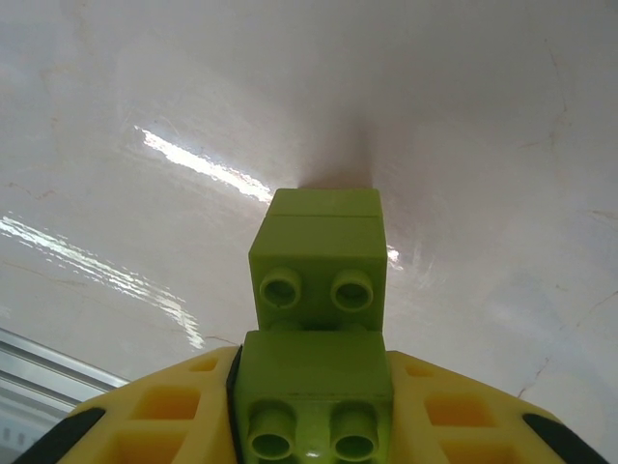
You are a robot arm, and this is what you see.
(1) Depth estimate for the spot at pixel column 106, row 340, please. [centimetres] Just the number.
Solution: 22
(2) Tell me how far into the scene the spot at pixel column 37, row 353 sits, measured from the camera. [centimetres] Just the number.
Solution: 23
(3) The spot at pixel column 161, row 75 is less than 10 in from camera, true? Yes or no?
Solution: Yes
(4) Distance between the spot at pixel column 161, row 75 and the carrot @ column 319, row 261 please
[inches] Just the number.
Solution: 4
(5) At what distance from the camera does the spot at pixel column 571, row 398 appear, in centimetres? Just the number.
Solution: 20
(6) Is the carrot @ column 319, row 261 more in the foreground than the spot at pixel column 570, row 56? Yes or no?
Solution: Yes
